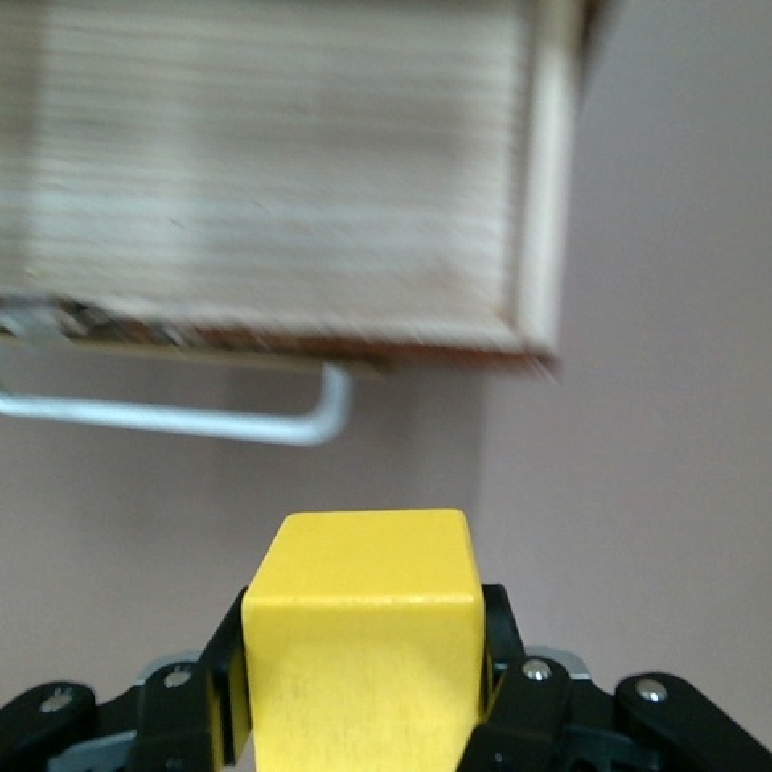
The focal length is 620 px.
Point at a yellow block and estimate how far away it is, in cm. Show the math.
Pixel: (362, 607)
Edge pixels: (245, 640), (483, 640)
Apparent size = 483 − 245 = 238 px
Physical size ≈ 4.8 cm
Distance from the camera = focal length × physical size ÷ apparent size = 620 × 4.8 ÷ 238 = 12.5 cm
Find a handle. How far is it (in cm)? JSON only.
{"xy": [316, 427], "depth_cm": 39.7}
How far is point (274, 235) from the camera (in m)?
0.29
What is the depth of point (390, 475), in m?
0.40
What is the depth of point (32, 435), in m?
0.41
